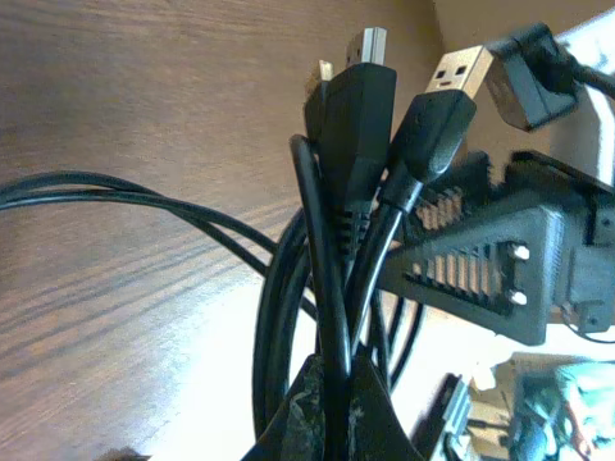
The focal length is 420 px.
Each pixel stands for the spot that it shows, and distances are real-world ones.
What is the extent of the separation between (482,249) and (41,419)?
225mm

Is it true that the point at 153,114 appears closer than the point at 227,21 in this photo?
Yes

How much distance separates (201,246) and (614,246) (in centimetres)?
24.4

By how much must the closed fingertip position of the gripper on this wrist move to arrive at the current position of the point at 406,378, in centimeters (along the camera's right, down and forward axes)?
(11.5, 14.9, 41.0)

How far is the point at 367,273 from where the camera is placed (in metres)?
0.099

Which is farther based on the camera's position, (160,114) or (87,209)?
(160,114)

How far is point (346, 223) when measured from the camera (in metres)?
0.104

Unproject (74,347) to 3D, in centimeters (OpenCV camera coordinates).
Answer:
(-12.2, 6.2, 23.0)

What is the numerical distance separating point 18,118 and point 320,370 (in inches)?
8.79

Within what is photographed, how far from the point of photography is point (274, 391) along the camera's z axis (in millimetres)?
108

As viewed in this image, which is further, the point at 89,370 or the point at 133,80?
the point at 133,80

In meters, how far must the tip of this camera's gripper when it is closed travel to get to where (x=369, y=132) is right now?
0.061

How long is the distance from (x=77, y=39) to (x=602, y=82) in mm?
273

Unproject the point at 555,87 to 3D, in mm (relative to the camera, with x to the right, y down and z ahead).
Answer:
(106, -61, 168)

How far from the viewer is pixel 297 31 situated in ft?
1.386

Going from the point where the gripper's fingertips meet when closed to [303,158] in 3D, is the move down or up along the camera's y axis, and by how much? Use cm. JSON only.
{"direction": "up", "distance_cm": 5.3}

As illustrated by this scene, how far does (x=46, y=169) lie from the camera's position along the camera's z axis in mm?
231

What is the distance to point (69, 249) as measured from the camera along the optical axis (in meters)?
0.235

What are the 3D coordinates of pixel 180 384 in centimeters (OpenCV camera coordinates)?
(-8.1, 9.9, 27.3)

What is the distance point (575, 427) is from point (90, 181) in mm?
2406

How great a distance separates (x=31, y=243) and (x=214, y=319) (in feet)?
0.398

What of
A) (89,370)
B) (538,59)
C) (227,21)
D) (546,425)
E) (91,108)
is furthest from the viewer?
(546,425)

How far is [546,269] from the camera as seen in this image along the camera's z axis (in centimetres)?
15.7

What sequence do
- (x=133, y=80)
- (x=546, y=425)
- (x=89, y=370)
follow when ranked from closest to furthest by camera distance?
(x=89, y=370) → (x=133, y=80) → (x=546, y=425)

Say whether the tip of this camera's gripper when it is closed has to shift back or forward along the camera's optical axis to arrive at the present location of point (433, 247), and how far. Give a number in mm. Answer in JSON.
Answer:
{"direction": "forward", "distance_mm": 81}

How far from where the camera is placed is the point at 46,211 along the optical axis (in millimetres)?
229

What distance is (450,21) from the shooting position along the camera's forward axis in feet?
2.608
